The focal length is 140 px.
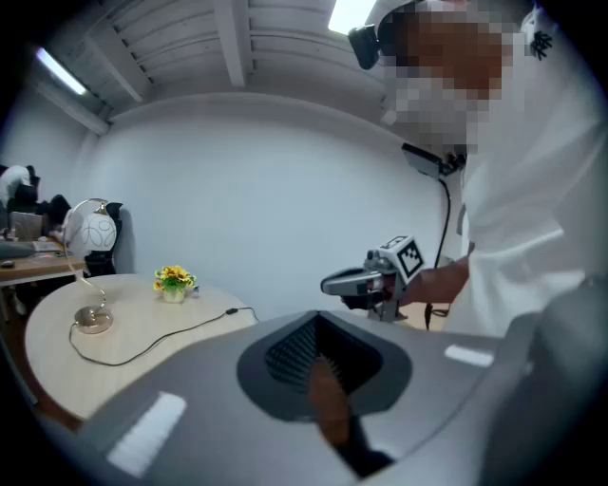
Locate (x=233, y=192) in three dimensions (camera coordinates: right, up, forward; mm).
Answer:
(-623, 421, 1130)

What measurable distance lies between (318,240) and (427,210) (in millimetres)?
1397

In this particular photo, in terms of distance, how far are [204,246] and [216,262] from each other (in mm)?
177

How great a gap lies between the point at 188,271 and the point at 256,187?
0.995m

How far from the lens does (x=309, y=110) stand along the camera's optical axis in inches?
46.41

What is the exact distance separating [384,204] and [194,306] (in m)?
1.669

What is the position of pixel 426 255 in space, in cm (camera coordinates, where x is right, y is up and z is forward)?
(143.8, -18.1, 140.8)

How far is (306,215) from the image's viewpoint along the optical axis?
1.212 metres

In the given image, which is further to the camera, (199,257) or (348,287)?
(199,257)

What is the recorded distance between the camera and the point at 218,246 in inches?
44.27

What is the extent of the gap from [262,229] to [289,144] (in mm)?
818

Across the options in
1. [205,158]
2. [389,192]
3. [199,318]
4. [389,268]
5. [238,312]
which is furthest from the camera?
[389,192]

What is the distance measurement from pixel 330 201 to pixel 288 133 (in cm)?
77.6

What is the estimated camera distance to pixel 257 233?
116.5 centimetres

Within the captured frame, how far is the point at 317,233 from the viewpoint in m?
1.228

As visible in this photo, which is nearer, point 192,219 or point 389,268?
point 389,268

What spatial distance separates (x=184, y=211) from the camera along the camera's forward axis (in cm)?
107.6

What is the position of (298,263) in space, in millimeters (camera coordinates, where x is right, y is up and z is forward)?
(-55, -195, 1212)

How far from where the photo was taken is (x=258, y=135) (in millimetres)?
1137

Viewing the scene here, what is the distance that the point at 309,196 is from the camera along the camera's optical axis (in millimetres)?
1211

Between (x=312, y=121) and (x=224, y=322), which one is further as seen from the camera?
(x=312, y=121)

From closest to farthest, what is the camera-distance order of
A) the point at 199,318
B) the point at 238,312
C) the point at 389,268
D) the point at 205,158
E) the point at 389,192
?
1. the point at 389,268
2. the point at 199,318
3. the point at 238,312
4. the point at 205,158
5. the point at 389,192

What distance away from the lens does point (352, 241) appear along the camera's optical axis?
1.270 m
